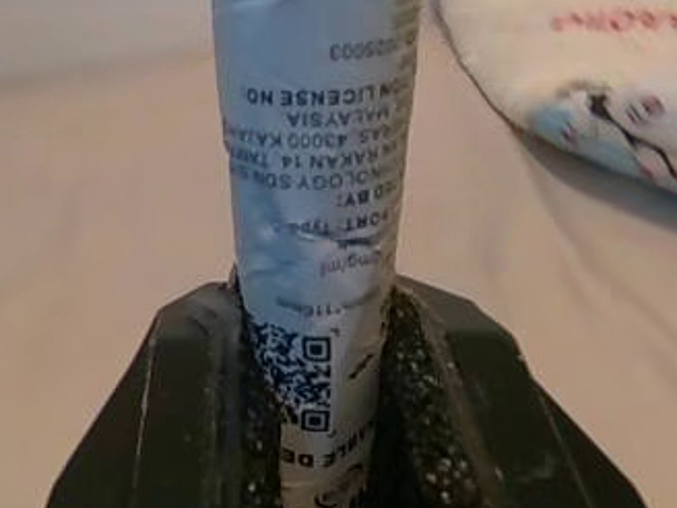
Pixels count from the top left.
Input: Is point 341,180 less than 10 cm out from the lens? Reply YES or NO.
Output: YES
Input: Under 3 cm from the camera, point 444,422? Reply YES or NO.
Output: NO
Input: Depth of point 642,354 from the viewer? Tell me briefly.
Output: Estimated at 46.4 cm.
